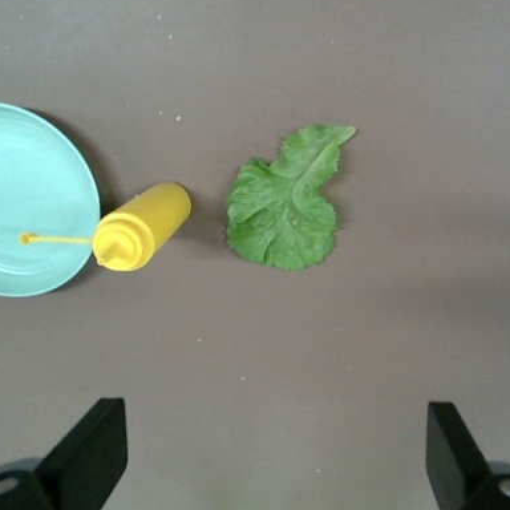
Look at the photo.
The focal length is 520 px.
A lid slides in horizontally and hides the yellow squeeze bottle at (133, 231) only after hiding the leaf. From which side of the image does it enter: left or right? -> right
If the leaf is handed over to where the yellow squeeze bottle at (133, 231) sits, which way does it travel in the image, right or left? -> left
